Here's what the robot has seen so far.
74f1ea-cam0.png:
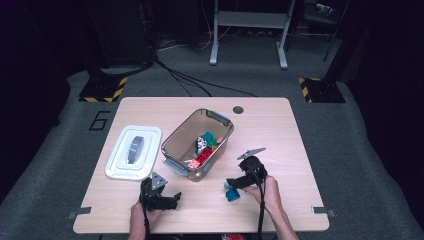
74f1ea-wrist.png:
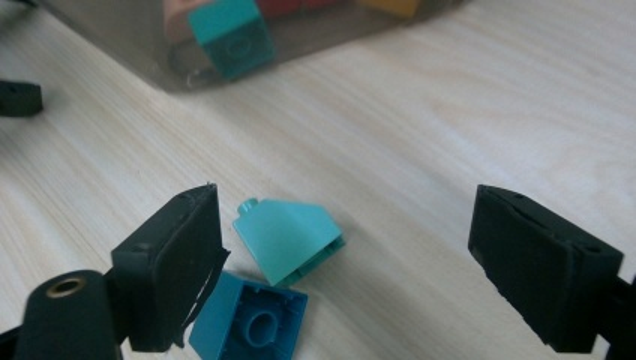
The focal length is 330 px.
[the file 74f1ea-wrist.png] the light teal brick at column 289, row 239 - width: 31 millimetres
